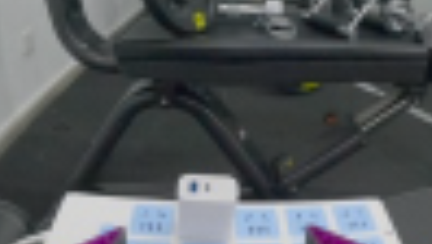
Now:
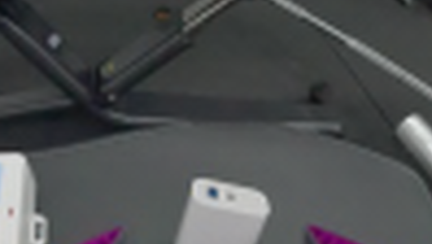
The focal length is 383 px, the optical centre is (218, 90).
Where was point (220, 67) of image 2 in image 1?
[358, 169]
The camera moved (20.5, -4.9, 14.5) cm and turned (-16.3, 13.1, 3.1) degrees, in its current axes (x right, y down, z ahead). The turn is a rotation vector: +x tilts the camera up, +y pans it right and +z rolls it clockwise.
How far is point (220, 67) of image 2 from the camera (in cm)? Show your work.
In image 1: (358, 169)
Lens distortion: too large to triangulate
Estimated depth ≈ 135.3 cm
